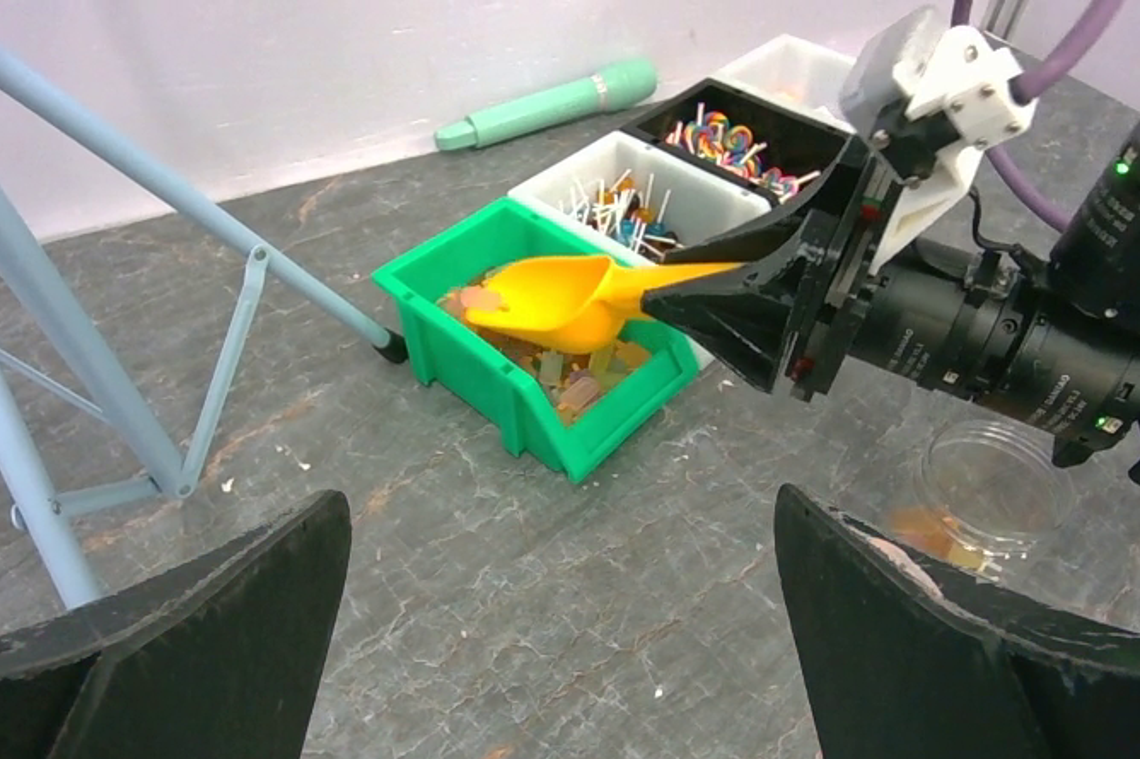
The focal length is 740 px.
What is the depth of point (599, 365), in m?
0.495
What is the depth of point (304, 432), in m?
0.486
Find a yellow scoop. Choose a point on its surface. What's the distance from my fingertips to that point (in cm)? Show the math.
Where the fingertips would meet: pixel (558, 504), depth ≈ 14.9 cm
Yellow scoop: pixel (569, 294), depth ≈ 44.1 cm
Forward = object depth − fingertip depth = 44.1 − 14.9 = 29.2 cm
Right of the fingertips ≈ 0.3 cm
Down from the fingertips ≈ -8.9 cm
Total distance = √(forward² + right² + down²) = √(29.2² + 0.3² + (-8.9)²) = 30.5 cm
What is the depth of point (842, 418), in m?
0.489
